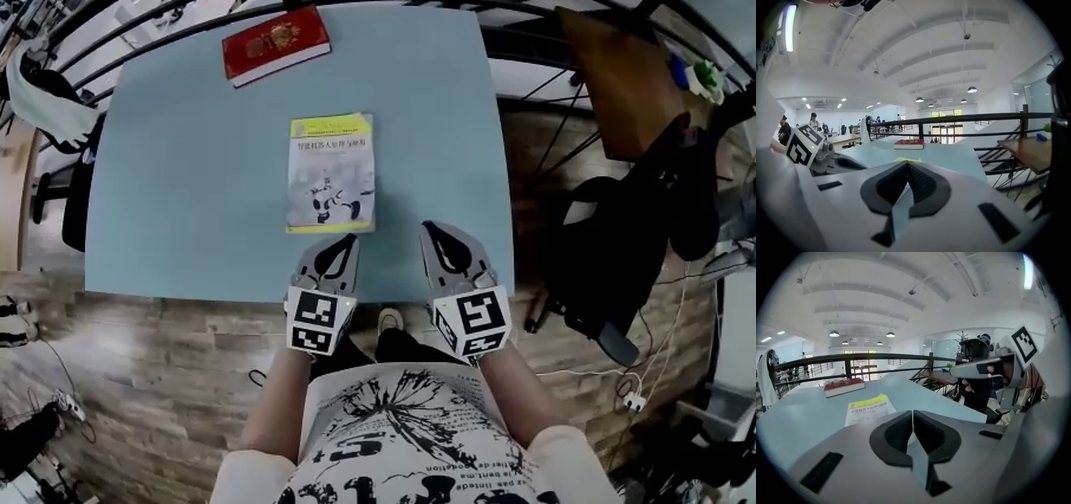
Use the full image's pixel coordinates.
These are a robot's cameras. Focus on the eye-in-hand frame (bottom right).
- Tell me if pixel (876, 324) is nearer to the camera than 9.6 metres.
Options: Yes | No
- Yes
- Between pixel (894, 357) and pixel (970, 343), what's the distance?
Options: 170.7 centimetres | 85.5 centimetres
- 85.5 centimetres
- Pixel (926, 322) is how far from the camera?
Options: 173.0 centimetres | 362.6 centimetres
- 362.6 centimetres
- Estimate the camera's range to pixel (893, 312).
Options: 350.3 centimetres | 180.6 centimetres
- 350.3 centimetres
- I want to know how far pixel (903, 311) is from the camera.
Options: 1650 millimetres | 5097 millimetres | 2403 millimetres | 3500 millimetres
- 3500 millimetres
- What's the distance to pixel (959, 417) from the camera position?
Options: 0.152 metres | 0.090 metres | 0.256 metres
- 0.256 metres
